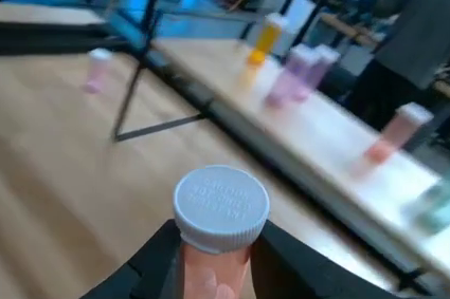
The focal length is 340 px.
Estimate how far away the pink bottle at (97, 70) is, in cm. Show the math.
Real size ≈ 6.6 cm
Edges: (94, 92), (101, 49)
Apparent size = sqrt((101 - 94)^2 + (92 - 49)^2) = 44 px
Depth = focal length * real size / apparent size = 340 * 6.6 / 44 = 51.0 cm
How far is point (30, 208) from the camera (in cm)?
33.3
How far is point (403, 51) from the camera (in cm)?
235.3
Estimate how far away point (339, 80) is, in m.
2.619
